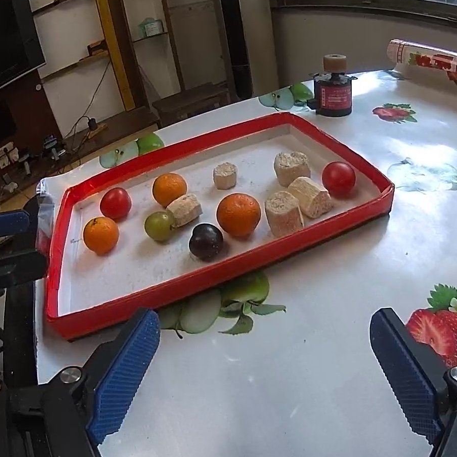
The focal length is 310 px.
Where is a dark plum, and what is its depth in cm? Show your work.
Position in the image: (205, 241)
Edges: (188, 247), (223, 236)
Span in pixels = sqrt((223 - 188)^2 + (247 - 236)^2) = 37 px
Real span: about 2.9 cm
Distance = focal length * real span / span in pixels = 310 * 2.9 / 37 = 24.3 cm
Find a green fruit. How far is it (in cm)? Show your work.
Position in the image: (159, 225)
Edges: (158, 211), (160, 242)
Span in pixels = sqrt((160 - 158)^2 + (242 - 211)^2) = 31 px
Real span: about 2.7 cm
Distance = focal length * real span / span in pixels = 310 * 2.7 / 31 = 27.0 cm
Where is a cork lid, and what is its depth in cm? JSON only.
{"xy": [335, 62], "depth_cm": 38.3}
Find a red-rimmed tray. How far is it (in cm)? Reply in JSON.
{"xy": [214, 268], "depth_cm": 20.3}
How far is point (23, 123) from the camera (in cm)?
150.8
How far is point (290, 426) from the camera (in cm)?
14.7
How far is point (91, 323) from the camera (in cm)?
18.8
